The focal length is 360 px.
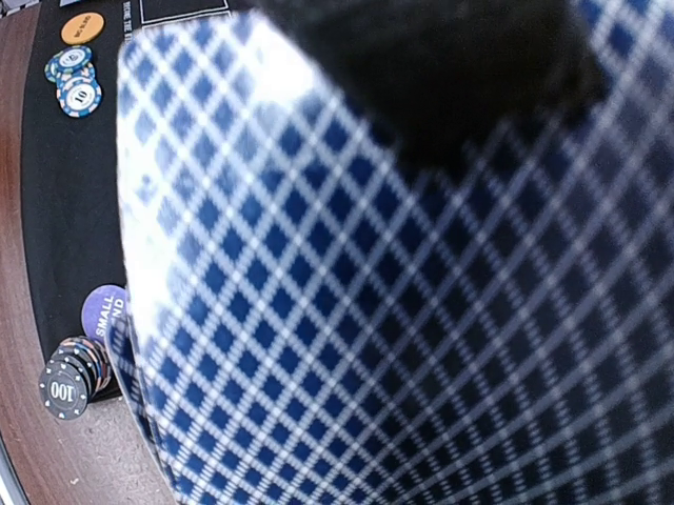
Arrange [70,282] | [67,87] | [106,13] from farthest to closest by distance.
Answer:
[106,13] → [67,87] → [70,282]

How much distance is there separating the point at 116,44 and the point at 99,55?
0.80 inches

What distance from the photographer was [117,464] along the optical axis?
18.7cm

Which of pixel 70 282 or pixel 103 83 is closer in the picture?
pixel 70 282

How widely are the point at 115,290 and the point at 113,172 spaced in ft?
0.314

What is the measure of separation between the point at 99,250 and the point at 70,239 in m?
0.028

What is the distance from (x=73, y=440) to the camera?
0.181m

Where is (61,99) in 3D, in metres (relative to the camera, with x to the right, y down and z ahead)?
(-0.251, -0.135, 0.231)

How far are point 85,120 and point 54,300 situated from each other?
155 mm

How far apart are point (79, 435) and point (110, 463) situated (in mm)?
30

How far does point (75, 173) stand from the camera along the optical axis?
0.227m

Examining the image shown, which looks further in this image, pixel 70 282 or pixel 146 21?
pixel 146 21

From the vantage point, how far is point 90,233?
22.1 centimetres

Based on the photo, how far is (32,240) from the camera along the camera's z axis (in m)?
0.203

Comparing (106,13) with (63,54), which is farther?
(106,13)

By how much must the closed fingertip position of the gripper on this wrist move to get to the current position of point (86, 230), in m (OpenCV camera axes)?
(-0.193, -0.069, 0.129)

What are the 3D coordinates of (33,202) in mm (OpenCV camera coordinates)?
(-246, -38, 209)

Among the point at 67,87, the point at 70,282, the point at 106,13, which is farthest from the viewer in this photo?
the point at 106,13

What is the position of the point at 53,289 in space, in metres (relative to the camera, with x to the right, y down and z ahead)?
(-0.211, 0.029, 0.201)

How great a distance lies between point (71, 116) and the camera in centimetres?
23.5

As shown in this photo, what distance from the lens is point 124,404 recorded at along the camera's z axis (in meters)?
0.203

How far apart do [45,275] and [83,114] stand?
0.142 meters

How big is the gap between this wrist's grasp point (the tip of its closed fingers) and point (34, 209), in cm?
28.4

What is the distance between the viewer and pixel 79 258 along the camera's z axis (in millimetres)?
214

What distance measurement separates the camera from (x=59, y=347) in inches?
7.01
